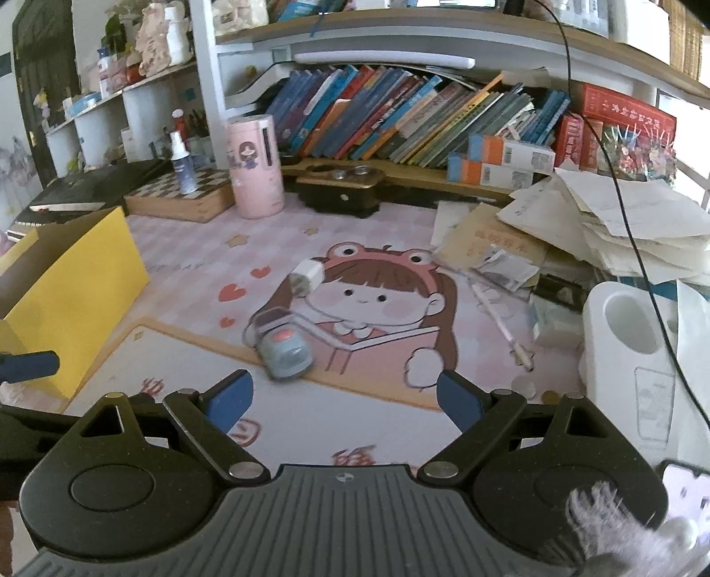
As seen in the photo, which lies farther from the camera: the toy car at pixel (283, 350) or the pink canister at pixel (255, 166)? the pink canister
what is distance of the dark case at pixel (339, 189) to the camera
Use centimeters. ~49.0 centimeters
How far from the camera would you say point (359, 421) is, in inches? ~9.6 inches
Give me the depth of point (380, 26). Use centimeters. ~45.2 centimeters
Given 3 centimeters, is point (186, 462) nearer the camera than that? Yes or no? no
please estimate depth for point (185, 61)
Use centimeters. ~52.7 centimeters
